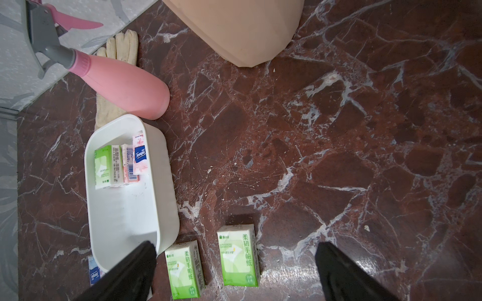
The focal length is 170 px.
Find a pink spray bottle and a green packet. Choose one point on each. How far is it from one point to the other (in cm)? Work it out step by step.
Pink spray bottle: at (128, 86), depth ≈ 28.3 cm
Green packet: at (184, 270), depth ≈ 27.7 cm
Gap across the image ≈ 30.0 cm
Depth gap = 28.3 - 27.7 = 0.6 cm
Total distance = sqrt(gap across the image^2 + depth gap^2) = sqrt(30.0^2 + 0.6^2) = 30.0 cm
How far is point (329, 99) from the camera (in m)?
0.250
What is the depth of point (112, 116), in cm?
40.7
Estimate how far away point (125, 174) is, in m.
0.336
